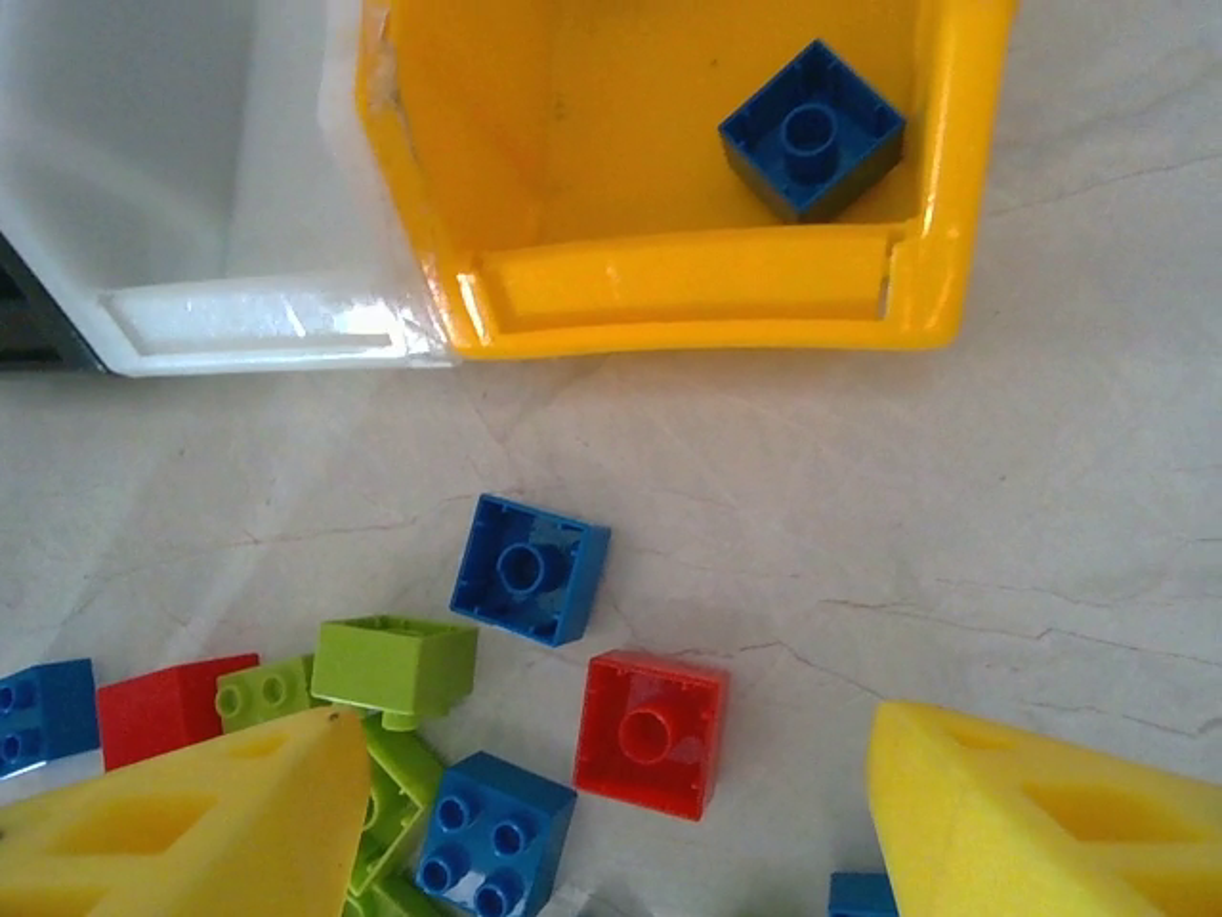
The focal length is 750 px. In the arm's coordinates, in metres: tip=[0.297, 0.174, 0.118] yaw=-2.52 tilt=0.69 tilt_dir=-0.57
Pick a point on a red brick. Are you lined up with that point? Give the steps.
Red brick: at (652, 732)
Going straight down, the gripper lands at: (732, 664)
Error right in the image ~ -0.018 m
Error up in the image ~ -0.015 m
Image right, in the arm's axes = (cos(yaw), sin(yaw)) = (cos(-2.52), sin(-2.52)) = (-0.813, -0.582)
Image up, in the arm's axes = (-sin(yaw), cos(yaw)) = (0.582, -0.813)
Move = error right * image right + error up * image up = -0.018 * (-0.813, -0.582) + (-0.015) * (0.582, -0.813) = (0.006, 0.023) m
Goal = tip + move = (0.297, 0.174) + (0.006, 0.023) = (0.303, 0.197) m
Length of the move = sqrt(0.006**2 + 0.023**2) = 0.024 m
Lined up (within 0.02 m)? 0.024 >= 0.02, so no
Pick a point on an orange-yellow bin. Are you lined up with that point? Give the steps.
Orange-yellow bin: at (669, 287)
Going straight down, the gripper lands at: (732, 664)
Error right in the image ~ -0.005 m
Error up in the image ~ 0.086 m
Image right, in the arm's axes = (cos(yaw), sin(yaw)) = (cos(-2.52), sin(-2.52)) = (-0.813, -0.582)
Image up, in the arm's axes = (-sin(yaw), cos(yaw)) = (0.582, -0.813)
Move = error right * image right + error up * image up = -0.005 * (-0.813, -0.582) + 0.086 * (0.582, -0.813) = (0.054, -0.067) m
Goal = tip + move = (0.297, 0.174) + (0.054, -0.067) = (0.351, 0.107) m
Length of the move = sqrt(0.054**2 + (-0.067)**2) = 0.086 m
Lined up (within 0.02 m)? 0.086 >= 0.02, so no
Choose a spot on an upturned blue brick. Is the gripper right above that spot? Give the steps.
Upturned blue brick: at (531, 568)
Going straight down, the gripper lands at: (732, 664)
Error right in the image ~ -0.051 m
Error up in the image ~ 0.025 m
Image right, in the arm's axes = (cos(yaw), sin(yaw)) = (cos(-2.52), sin(-2.52)) = (-0.813, -0.582)
Image up, in the arm's axes = (-sin(yaw), cos(yaw)) = (0.582, -0.813)
Move = error right * image right + error up * image up = -0.051 * (-0.813, -0.582) + 0.025 * (0.582, -0.813) = (0.056, 0.009) m
Goal = tip + move = (0.297, 0.174) + (0.056, 0.009) = (0.353, 0.183) m
Length of the move = sqrt(0.056**2 + 0.009**2) = 0.057 m
Lined up (within 0.02 m)? 0.057 >= 0.02, so no
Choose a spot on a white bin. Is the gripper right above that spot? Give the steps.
White bin: at (172, 191)
Going straight down, the gripper lands at: (732, 664)
Error right in the image ~ -0.168 m
Error up in the image ~ 0.146 m
Image right, in the arm's axes = (cos(yaw), sin(yaw)) = (cos(-2.52), sin(-2.52)) = (-0.813, -0.582)
Image up, in the arm's axes = (-sin(yaw), cos(yaw)) = (0.582, -0.813)
Move = error right * image right + error up * image up = -0.168 * (-0.813, -0.582) + 0.146 * (0.582, -0.813) = (0.222, -0.021) m
Goal = tip + move = (0.297, 0.174) + (0.222, -0.021) = (0.519, 0.153) m
Length of the move = sqrt(0.222**2 + (-0.021)**2) = 0.223 m
Lined up (within 0.02 m)? 0.223 >= 0.02, so no
